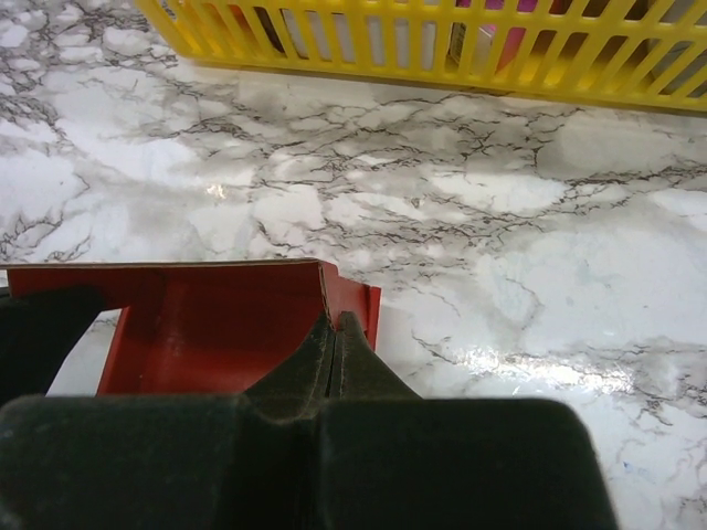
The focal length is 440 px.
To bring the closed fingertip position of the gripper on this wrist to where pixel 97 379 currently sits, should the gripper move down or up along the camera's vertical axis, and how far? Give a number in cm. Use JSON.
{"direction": "down", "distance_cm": 4.2}

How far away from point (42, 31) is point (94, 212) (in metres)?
0.165

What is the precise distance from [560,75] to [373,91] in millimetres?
110

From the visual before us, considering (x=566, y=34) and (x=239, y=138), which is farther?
(x=239, y=138)

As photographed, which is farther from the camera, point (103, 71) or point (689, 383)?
point (103, 71)

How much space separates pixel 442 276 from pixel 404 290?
0.022m

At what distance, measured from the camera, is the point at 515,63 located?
233 mm

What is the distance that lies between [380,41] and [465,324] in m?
0.161

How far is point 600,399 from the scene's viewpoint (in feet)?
0.701

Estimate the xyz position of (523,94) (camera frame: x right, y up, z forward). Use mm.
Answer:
(104, 108, 269)

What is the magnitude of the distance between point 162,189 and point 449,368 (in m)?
0.202

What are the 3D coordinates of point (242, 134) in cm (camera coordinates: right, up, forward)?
(-7.3, 8.5, 27.7)

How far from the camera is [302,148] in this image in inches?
10.65

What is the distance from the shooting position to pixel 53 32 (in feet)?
1.044

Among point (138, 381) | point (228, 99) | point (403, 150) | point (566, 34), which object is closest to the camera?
point (566, 34)

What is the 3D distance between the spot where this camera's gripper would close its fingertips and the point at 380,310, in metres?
0.089

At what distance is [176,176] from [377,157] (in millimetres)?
127

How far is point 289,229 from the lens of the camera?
255 mm

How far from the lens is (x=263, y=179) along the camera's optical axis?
0.874ft

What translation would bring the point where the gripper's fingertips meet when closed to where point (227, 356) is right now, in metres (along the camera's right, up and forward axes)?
(-0.063, -0.028, 0.083)

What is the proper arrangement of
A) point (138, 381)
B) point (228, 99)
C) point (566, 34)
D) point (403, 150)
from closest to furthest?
point (566, 34) < point (138, 381) < point (403, 150) < point (228, 99)

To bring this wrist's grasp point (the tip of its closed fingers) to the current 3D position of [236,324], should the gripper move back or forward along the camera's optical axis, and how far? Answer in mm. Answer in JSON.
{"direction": "forward", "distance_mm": 85}

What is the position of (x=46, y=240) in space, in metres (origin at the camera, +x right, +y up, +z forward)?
(-0.193, 0.017, 0.267)

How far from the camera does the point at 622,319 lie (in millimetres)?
224

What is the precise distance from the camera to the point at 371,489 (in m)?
0.030

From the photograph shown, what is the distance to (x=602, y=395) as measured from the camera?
0.702ft

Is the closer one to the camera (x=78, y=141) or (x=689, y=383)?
(x=689, y=383)
